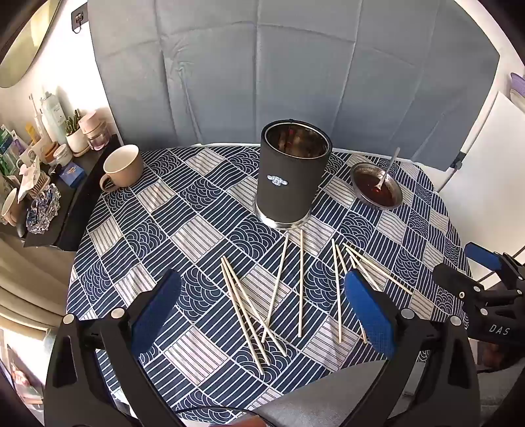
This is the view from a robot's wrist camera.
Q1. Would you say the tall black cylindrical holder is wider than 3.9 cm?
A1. yes

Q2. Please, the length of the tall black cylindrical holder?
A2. 20 cm

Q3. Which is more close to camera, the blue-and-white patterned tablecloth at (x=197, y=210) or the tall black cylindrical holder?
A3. the tall black cylindrical holder

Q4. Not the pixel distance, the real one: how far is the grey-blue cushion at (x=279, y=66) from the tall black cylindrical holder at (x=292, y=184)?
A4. 26 cm

